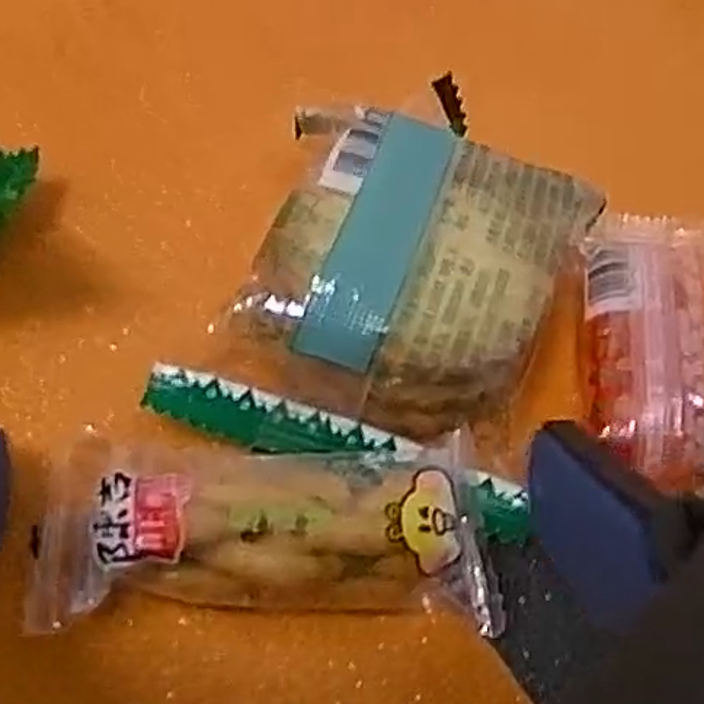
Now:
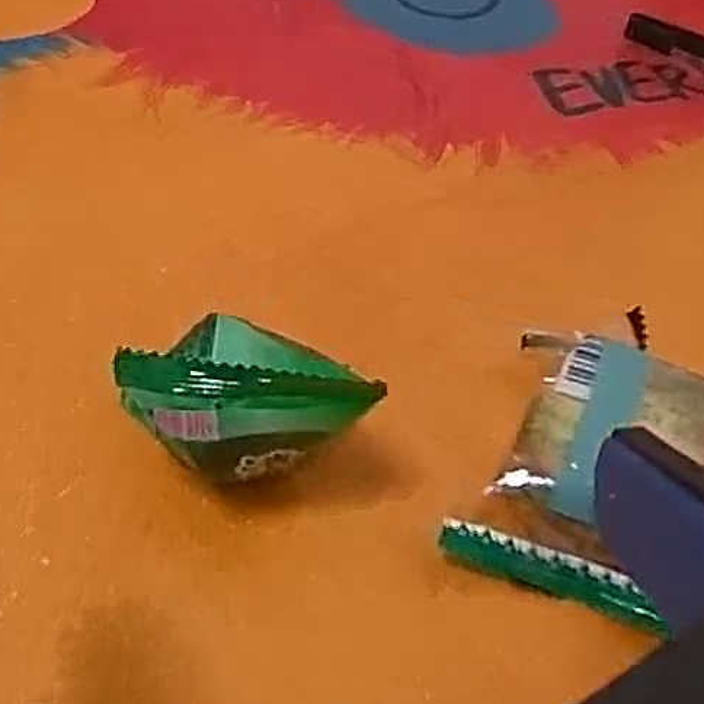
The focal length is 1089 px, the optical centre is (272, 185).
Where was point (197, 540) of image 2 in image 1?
out of view
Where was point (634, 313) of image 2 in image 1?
[444, 82]
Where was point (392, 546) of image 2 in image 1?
[85, 386]
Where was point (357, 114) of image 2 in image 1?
out of view
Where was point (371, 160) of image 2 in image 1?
out of view
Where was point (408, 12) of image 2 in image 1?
out of view
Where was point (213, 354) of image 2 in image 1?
out of view
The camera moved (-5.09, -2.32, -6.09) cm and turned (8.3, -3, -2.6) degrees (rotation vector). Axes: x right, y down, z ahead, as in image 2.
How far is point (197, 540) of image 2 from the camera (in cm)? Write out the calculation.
Same point in image 1: out of view, so can't triangulate
Depth ~ 22.9 cm
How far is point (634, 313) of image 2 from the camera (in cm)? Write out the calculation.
Same point in image 1: (444, 82)
Lens distortion: too large to triangulate
Depth ~ 30.2 cm
